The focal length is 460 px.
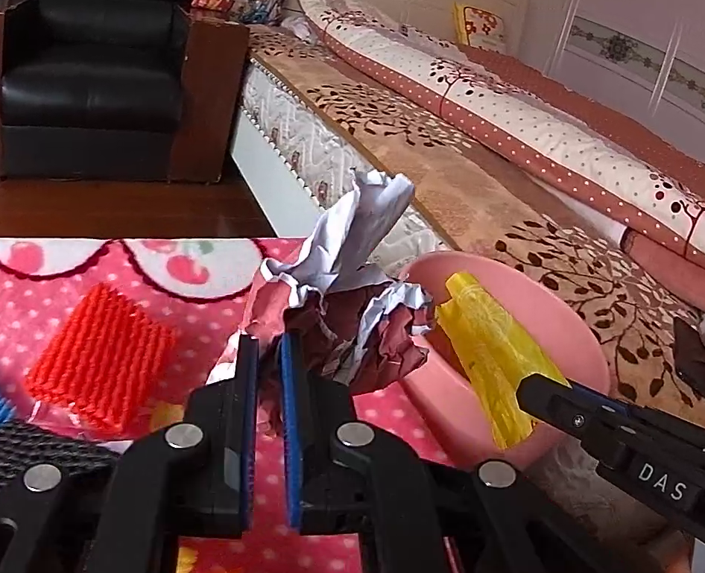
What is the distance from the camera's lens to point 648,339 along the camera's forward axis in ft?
1.58

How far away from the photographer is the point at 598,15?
2.34 m

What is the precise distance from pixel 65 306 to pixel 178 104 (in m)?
1.10

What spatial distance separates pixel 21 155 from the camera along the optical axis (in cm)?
105.1

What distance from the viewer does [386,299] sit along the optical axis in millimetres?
139

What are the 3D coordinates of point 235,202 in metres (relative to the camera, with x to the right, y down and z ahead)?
(-0.369, -0.267, 1.411)

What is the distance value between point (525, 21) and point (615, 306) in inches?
100.95

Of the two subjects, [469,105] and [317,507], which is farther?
[469,105]

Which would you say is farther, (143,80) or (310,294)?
(143,80)

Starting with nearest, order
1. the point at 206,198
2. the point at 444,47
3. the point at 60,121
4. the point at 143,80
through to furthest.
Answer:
the point at 60,121
the point at 143,80
the point at 206,198
the point at 444,47

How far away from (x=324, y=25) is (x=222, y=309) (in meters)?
1.30

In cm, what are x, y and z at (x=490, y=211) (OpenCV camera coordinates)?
(20.6, -10.5, 65.2)

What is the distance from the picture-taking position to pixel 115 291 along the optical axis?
0.26 meters

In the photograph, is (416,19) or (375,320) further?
(416,19)

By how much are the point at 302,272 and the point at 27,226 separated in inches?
48.33

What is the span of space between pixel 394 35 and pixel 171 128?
723mm

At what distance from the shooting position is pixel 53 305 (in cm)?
27.5

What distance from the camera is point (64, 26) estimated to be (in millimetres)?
1170

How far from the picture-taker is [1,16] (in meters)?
0.78

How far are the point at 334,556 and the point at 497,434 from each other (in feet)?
0.35

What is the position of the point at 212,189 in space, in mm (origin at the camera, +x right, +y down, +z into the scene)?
(-451, -313, 1419)

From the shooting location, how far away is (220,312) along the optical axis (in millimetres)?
337

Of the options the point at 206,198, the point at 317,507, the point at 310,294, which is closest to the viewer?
the point at 317,507
